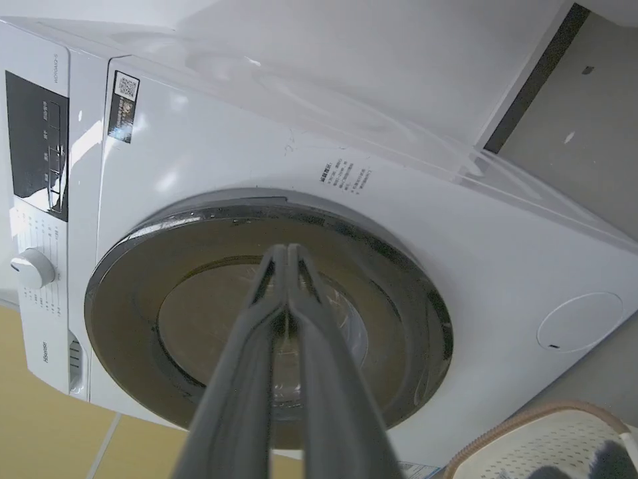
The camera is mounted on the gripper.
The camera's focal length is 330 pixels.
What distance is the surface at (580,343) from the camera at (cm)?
Maybe 50cm.
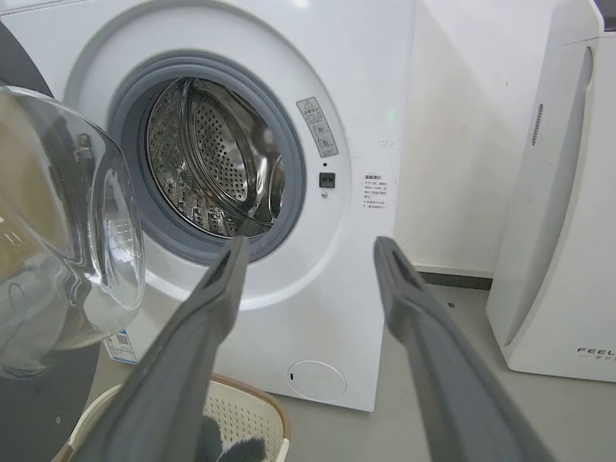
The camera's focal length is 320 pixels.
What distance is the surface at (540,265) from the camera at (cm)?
Maybe 62cm.
